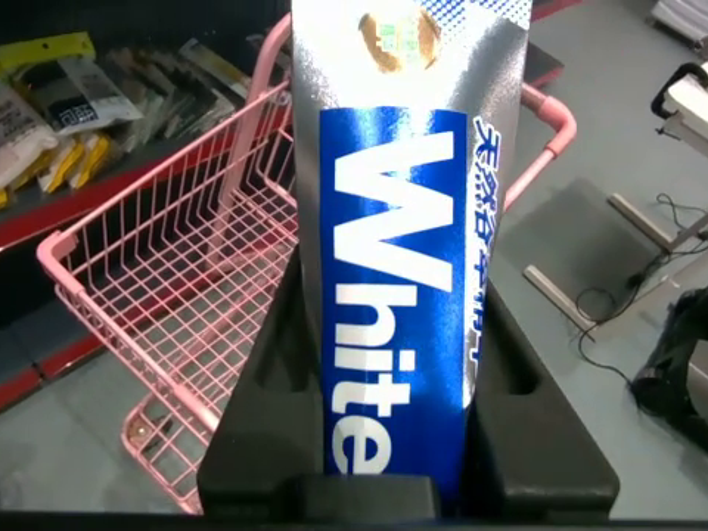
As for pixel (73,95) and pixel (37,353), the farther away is pixel (37,353).
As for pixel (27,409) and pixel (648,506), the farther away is pixel (648,506).
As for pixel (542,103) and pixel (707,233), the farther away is pixel (707,233).
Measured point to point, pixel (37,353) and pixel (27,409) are 0.14 m apart.
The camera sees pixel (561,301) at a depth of 1.63 m.
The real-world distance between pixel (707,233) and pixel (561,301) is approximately 1.02 m.
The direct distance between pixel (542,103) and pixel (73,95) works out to 0.75 m.
